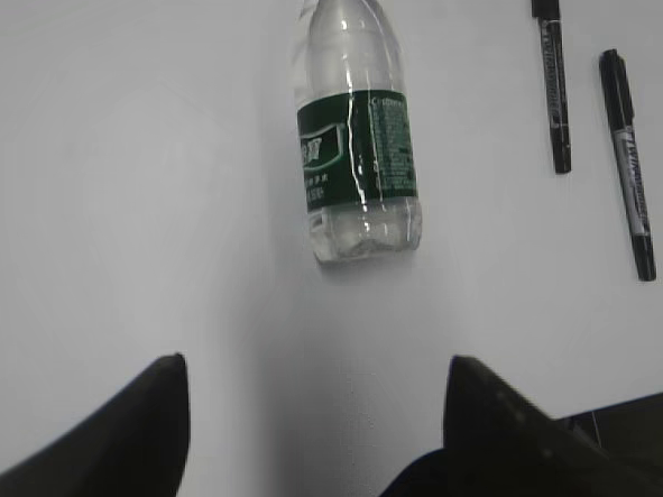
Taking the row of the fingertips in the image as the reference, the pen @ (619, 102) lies above it.
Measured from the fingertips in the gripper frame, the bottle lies 2.2 centimetres to the right, 2.1 centimetres up and 16.5 centimetres forward.
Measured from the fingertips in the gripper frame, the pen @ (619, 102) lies 18.5 centimetres to the right, 3.8 centimetres up and 24.5 centimetres forward.
